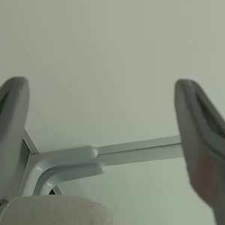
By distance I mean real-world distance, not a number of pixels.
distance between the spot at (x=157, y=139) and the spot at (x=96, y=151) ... 15.9 cm
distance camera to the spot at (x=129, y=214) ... 115.5 cm
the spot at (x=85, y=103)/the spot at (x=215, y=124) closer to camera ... the spot at (x=215, y=124)
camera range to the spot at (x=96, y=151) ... 96.4 cm
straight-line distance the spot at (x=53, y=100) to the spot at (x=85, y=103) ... 7.7 cm
